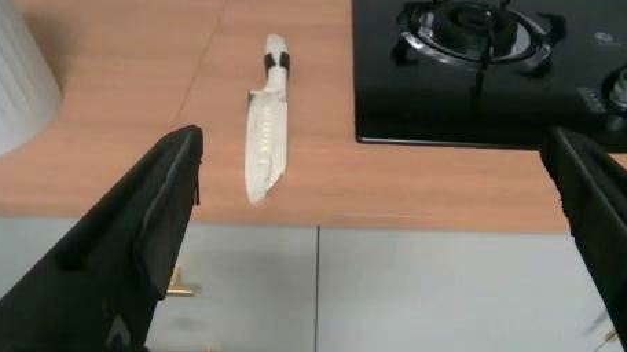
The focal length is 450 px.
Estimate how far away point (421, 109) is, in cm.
54.3
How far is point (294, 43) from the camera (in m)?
0.625
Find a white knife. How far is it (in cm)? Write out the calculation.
Location: (268, 102)
Edge pixels: (248, 118), (287, 120)
Apparent span = √((287 − 248)² + (120 − 118)²) = 39 px
Real span ≈ 4.2 cm
Depth = focal length × real span ÷ apparent span = 450 × 4.2 ÷ 39 = 48.5 cm
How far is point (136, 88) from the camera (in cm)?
54.0
